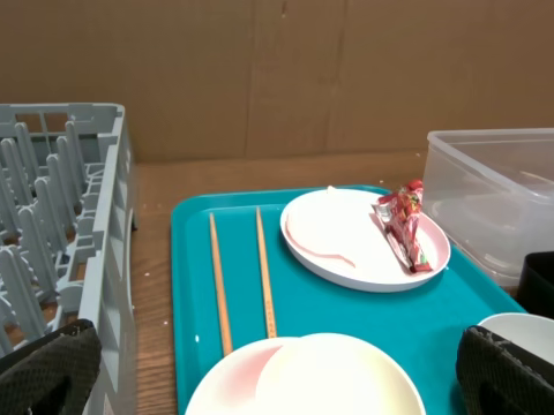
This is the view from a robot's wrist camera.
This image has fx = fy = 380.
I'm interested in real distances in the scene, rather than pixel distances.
1. Measure the straight-line distance from pixel column 185, row 179 to pixel column 332, row 306.
30.9 centimetres
2. Find the distance between pixel column 332, row 306 and the camera.
33.9 centimetres
3. Determine the distance from pixel column 369, row 312 to pixel column 4, row 229.
36.9 centimetres
4. Checking: how far is pixel column 185, row 179 from my camera right now?
55.0 centimetres
5. What depth would a depth sensor at the camera report for pixel column 369, row 312?
33.5 centimetres
6. Find the depth of pixel column 2, row 214.
37.7 centimetres
